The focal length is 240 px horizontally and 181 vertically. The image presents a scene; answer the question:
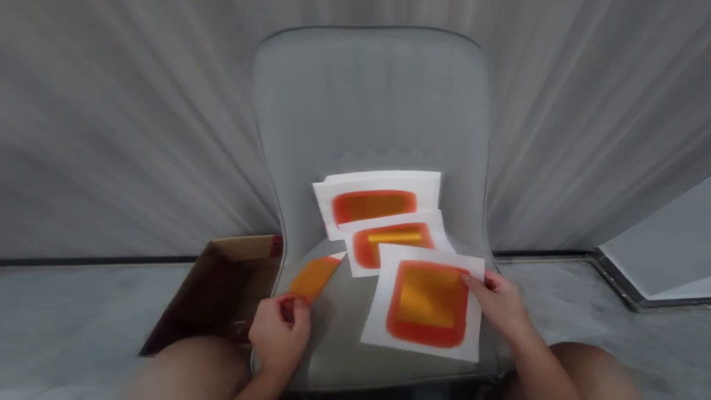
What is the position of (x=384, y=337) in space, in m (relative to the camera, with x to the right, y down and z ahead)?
(0.045, 0.296, 0.362)

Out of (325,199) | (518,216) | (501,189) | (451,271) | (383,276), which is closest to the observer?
(451,271)

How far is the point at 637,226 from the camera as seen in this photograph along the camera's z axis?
69.3 centimetres

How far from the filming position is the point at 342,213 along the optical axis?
527 millimetres

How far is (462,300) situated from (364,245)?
0.253m

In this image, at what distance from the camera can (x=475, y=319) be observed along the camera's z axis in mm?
344

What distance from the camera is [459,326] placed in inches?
13.72

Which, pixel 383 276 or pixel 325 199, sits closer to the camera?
pixel 383 276

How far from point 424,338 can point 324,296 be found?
19.8 cm

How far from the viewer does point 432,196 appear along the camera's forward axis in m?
0.482

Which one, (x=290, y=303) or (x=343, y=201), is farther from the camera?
(x=343, y=201)

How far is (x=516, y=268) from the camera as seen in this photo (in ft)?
2.831

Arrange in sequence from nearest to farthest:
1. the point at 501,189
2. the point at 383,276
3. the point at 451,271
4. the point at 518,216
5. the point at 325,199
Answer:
the point at 451,271, the point at 383,276, the point at 325,199, the point at 501,189, the point at 518,216

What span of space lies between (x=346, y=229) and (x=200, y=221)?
0.597 m

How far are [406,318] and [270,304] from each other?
220mm

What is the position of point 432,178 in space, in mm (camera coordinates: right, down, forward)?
(154, -56, 467)

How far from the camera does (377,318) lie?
15.41 inches

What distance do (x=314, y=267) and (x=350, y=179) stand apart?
0.798 ft

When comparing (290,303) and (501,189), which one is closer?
(290,303)

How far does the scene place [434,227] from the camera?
0.510 m

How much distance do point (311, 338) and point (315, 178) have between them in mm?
365

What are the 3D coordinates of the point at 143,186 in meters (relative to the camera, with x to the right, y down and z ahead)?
(-0.569, -0.042, 0.775)

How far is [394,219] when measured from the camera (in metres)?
0.524
